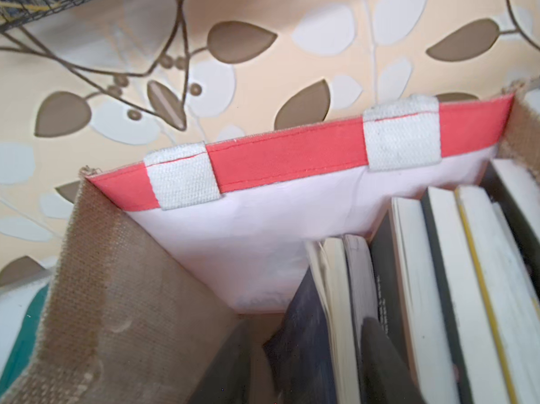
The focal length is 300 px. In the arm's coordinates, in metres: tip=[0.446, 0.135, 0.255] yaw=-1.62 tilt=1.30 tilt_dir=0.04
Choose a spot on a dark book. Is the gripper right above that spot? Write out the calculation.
Dark book: at (308, 323)
Going straight down, the gripper lands at: (352, 402)
Gap right in the image ≈ -0.029 m
Gap up in the image ≈ 0.048 m
Image right, in the arm's axes = (cos(yaw), sin(yaw)) = (cos(-1.62), sin(-1.62)) = (-0.049, -0.999)
Image up, in the arm's axes = (-sin(yaw), cos(yaw)) = (0.999, -0.049)
Move = gap right × image right + gap up × image up = -0.029 × (-0.049, -0.999) + 0.048 × (0.999, -0.049) = (0.049, 0.027) m
New position = tip + move = (0.446, 0.135) + (0.049, 0.027) = (0.495, 0.162) m
Length of the move = √(0.049² + 0.027²) = 0.056 m
Lined up (within 0.02 m)? 0.056 ≥ 0.02, so no
